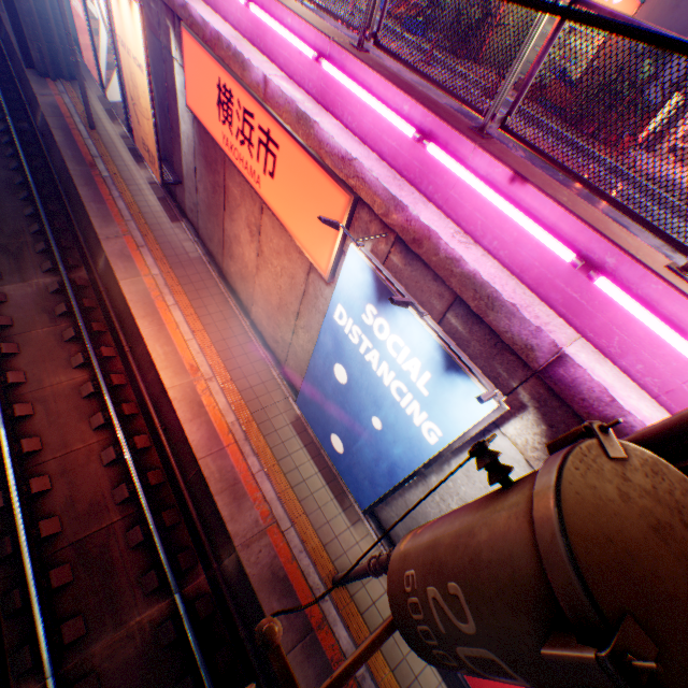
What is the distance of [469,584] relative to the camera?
151cm

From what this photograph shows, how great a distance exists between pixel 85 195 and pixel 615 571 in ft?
51.4

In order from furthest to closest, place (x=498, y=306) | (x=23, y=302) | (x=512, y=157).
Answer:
(x=23, y=302)
(x=512, y=157)
(x=498, y=306)

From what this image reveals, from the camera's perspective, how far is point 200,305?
1028cm

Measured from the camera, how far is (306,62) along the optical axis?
18.0 ft

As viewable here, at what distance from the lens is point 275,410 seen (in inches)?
350

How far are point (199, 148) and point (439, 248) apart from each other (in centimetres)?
852

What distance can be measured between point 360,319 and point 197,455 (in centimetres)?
539

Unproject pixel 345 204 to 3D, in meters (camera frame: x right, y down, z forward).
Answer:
(0.02, -2.06, 5.09)

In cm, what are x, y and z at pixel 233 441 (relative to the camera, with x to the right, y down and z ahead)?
(-261, 230, 813)

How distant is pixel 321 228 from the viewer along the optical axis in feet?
18.9

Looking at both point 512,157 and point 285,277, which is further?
point 285,277

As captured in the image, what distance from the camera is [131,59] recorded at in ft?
31.2

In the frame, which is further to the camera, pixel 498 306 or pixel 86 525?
pixel 86 525

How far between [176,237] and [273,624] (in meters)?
12.4

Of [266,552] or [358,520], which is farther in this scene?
[358,520]

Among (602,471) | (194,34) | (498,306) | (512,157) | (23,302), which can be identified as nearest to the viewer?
(602,471)

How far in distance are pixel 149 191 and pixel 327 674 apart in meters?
15.1

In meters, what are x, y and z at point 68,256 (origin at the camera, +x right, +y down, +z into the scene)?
(-9.29, -2.95, 11.59)

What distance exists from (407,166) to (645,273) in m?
2.96

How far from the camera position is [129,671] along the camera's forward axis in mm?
6305

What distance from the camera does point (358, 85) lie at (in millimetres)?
4816

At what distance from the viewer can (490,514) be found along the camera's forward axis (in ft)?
5.00
